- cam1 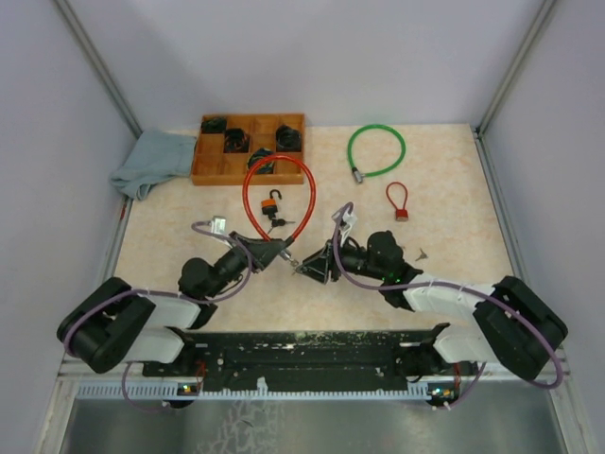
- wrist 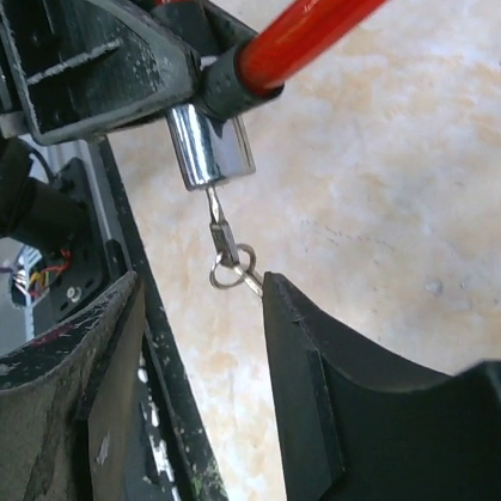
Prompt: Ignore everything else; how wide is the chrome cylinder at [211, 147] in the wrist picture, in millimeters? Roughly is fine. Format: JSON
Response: {"result_mm": 23}

